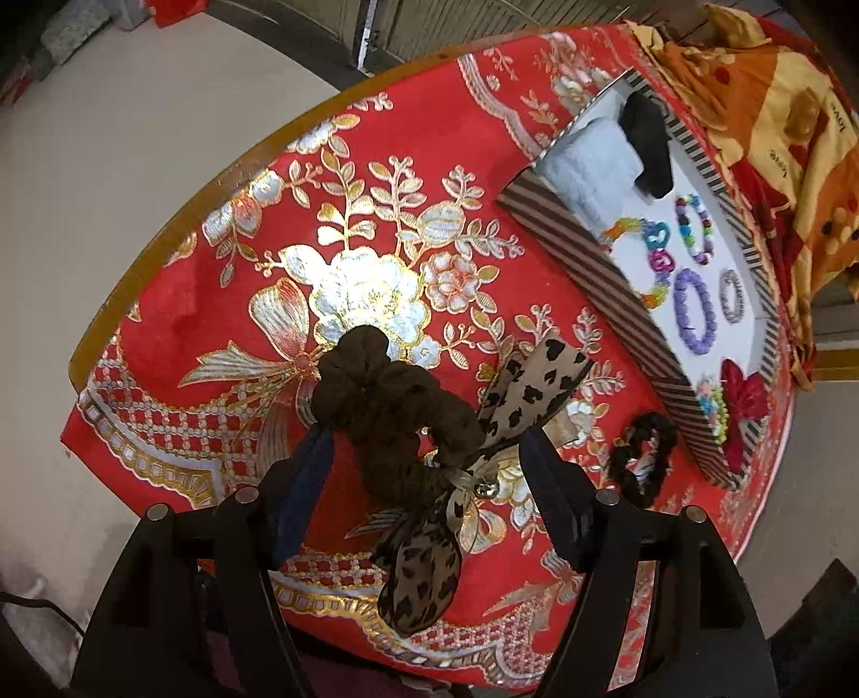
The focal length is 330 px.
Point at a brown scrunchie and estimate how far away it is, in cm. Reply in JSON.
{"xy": [374, 398], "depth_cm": 12.2}
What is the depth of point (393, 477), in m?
0.120
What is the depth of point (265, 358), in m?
0.129
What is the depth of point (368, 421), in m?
0.122
